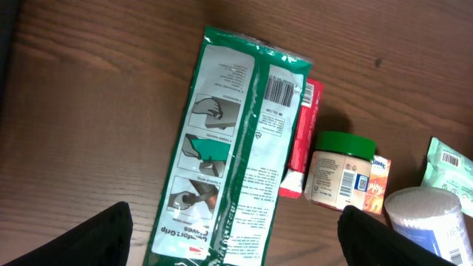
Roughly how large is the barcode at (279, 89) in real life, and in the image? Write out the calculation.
Real size ≈ 2.8 cm
Edge pixels: (276, 102), (283, 80)
Size in pixels = √((283 − 276)² + (102 − 80)²) = 23 px
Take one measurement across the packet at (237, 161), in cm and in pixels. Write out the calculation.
Real size ≈ 12.9 cm
Edge pixels: (176, 145), (281, 173)
Size in pixels = √((281 − 176)² + (173 − 145)²) = 109 px
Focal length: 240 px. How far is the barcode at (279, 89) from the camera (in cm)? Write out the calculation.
Depth = focal length × real size ÷ size in pixels = 240 × 2.8 ÷ 23 = 29.2 cm
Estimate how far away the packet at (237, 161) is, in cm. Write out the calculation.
Depth = focal length × real size ÷ size in pixels = 240 × 12.9 ÷ 109 = 28.4 cm
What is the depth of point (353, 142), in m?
0.262
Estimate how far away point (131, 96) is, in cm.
26.3
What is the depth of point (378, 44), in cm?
34.9
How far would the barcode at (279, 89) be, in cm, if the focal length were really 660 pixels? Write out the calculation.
Depth = focal length × real size ÷ size in pixels = 660 × 2.8 ÷ 23 = 80.3 cm
